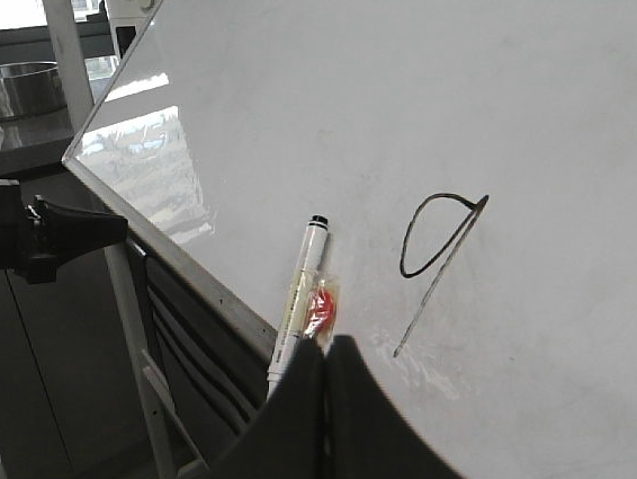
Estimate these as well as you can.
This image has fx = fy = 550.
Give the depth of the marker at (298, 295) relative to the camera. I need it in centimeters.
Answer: Close to 37.4 cm.
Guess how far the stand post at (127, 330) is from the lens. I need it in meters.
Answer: 1.048 m from the camera.
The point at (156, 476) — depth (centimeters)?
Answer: Close to 134.0 cm.
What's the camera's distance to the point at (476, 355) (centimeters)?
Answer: I'd estimate 29.1 cm.
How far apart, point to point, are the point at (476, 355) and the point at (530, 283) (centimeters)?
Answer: That's roughly 4.7 cm.
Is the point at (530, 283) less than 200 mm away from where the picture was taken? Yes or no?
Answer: no
